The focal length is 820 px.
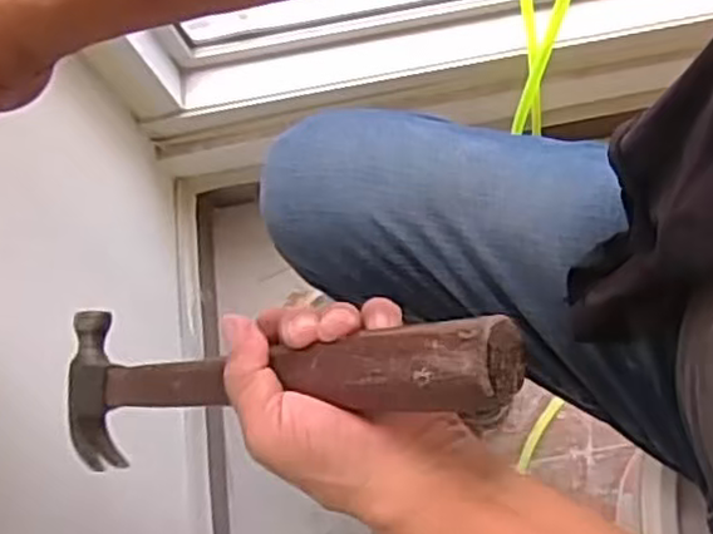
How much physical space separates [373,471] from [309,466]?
0.03 meters

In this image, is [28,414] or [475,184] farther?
[28,414]

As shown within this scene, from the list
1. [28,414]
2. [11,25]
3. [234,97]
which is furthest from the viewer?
[234,97]

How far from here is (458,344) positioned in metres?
0.35

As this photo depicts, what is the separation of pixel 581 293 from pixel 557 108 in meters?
0.53

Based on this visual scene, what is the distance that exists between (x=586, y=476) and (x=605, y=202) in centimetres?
51.3

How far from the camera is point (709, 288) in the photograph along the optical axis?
0.37 meters

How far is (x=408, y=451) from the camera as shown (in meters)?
0.39

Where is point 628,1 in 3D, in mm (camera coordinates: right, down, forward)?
(304, -295, 854)

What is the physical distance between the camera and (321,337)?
40.4cm

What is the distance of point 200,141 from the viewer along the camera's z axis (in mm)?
953

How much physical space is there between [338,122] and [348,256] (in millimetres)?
90

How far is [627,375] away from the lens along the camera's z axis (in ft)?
1.67

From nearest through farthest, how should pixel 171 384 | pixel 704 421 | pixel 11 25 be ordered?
pixel 11 25, pixel 704 421, pixel 171 384

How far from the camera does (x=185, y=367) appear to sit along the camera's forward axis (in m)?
0.48

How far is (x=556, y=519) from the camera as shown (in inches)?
14.68

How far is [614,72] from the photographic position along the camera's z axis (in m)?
0.90

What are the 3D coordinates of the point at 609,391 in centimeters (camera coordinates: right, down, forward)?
(16.3, 7.9, 51.8)

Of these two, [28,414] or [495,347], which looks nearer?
[495,347]

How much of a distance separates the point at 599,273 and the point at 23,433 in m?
0.44

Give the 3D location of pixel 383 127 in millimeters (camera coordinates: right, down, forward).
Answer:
(20, -94, 541)

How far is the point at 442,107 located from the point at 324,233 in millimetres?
438

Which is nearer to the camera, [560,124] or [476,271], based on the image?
[476,271]
